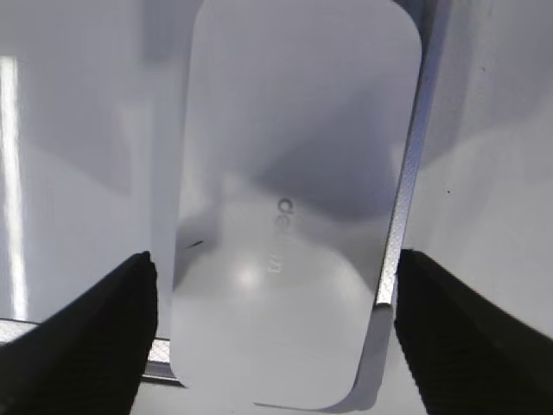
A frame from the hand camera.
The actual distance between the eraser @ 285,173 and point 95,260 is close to 10 cm.
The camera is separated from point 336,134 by 12 cm.
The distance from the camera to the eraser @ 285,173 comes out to 12 cm.
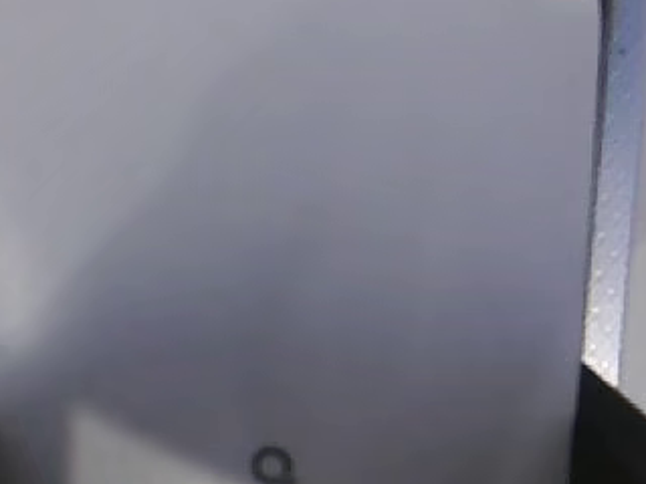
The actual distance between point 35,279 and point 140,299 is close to 1 cm.
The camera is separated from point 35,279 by 10 cm.
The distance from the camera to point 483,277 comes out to 10 cm.
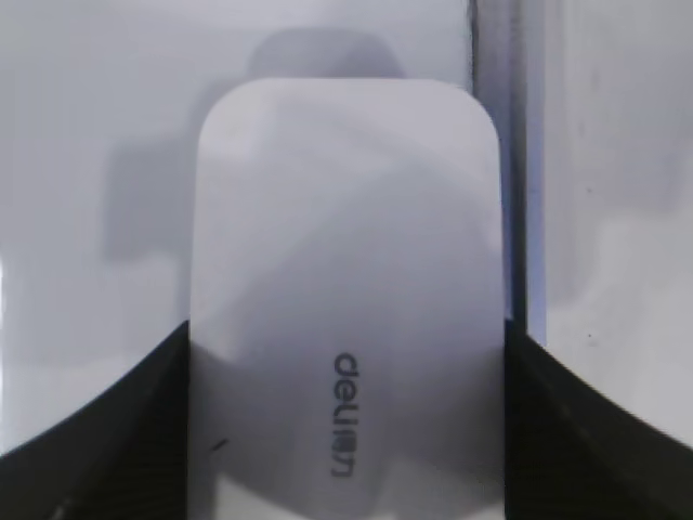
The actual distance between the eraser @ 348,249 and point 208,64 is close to 8 cm.
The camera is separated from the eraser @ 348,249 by 10 cm.
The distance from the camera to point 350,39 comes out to 15 cm.
